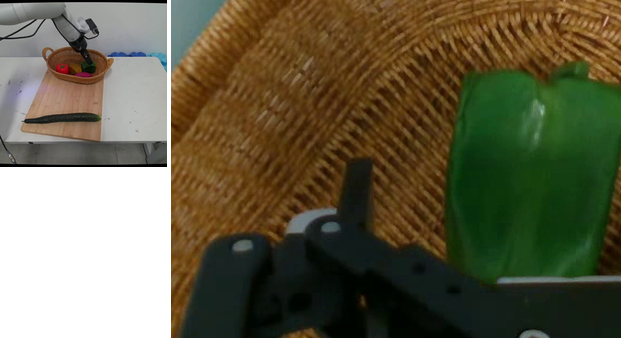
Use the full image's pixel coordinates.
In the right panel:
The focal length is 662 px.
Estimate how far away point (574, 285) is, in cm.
11.8
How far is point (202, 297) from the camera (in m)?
0.112
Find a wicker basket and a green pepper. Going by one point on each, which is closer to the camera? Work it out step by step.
Wicker basket: pixel (277, 88), depth ≈ 29.0 cm
Green pepper: pixel (537, 170), depth ≈ 22.4 cm
Depths: 22.4 < 29.0
Closer: green pepper
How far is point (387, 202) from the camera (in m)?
0.301
